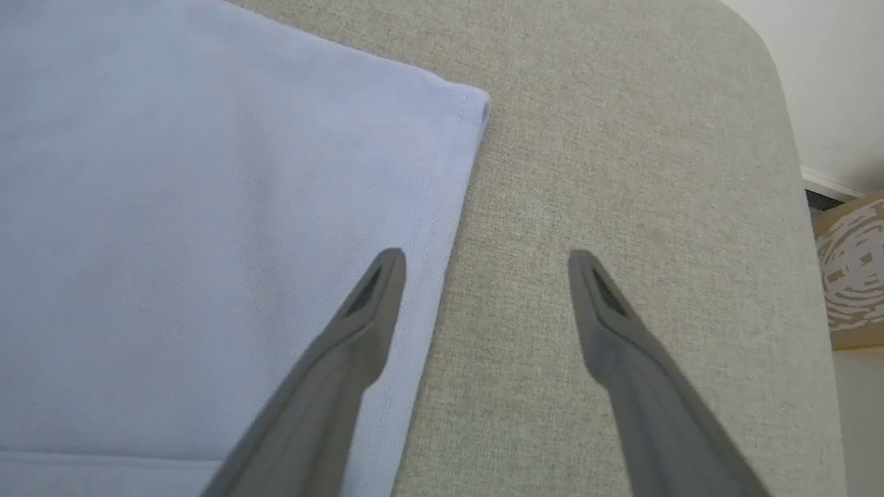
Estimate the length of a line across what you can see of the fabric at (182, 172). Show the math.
Actual span ≈ 18.8 cm
Edges: (112, 454), (225, 3)
Span in pixels = √((225 − 112)² + (454 − 3)²) = 465 px
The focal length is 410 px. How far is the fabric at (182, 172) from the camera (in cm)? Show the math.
Depth = focal length × actual span / span in pixels = 410 × 18.8 / 465 = 16.6 cm
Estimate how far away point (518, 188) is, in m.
0.20
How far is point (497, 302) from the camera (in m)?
0.17
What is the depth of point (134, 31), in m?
0.17
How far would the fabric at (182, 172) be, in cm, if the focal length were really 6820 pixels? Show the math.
Depth = focal length × actual span / span in pixels = 6820 × 18.8 / 465 = 275.7 cm
